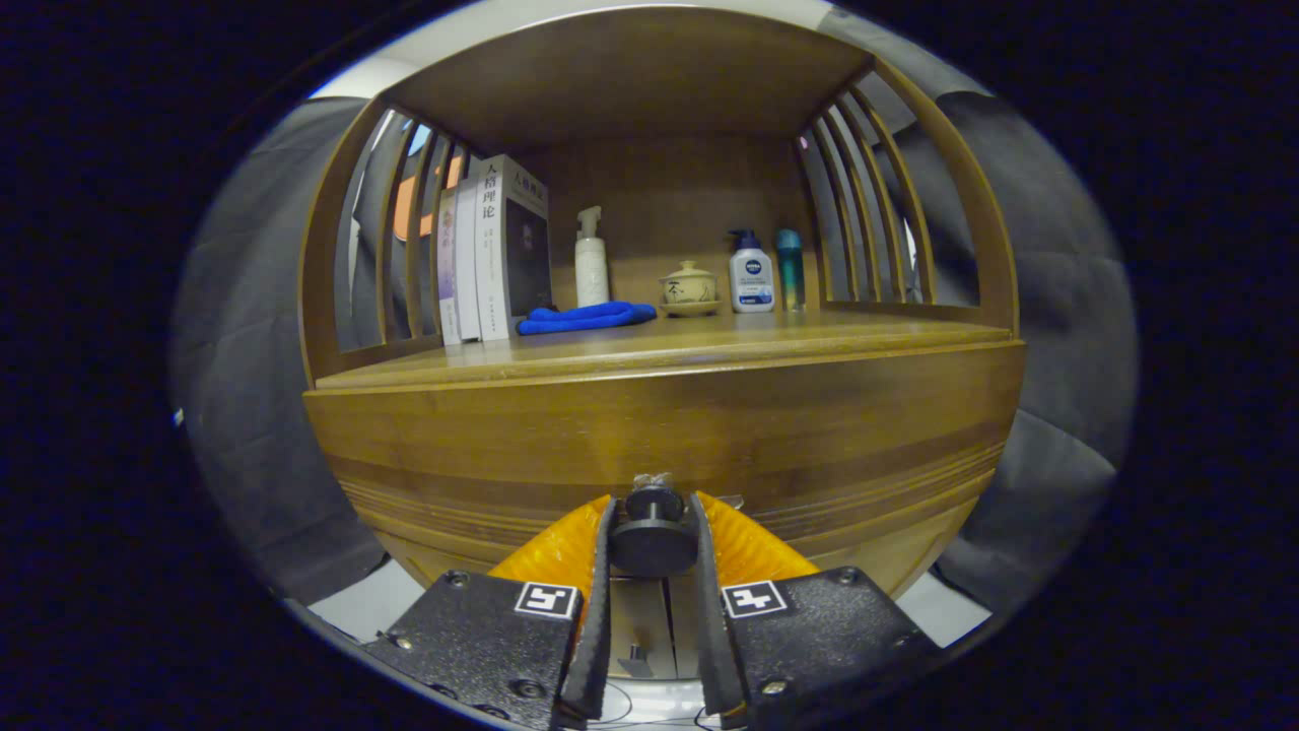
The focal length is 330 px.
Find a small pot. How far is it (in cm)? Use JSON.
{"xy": [692, 282], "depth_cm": 39.5}
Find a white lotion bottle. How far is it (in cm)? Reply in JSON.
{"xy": [589, 257], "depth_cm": 42.0}
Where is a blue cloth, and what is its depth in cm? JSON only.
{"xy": [615, 313], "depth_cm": 34.4}
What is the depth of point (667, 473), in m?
0.14
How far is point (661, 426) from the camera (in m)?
0.14
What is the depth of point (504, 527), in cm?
14.9
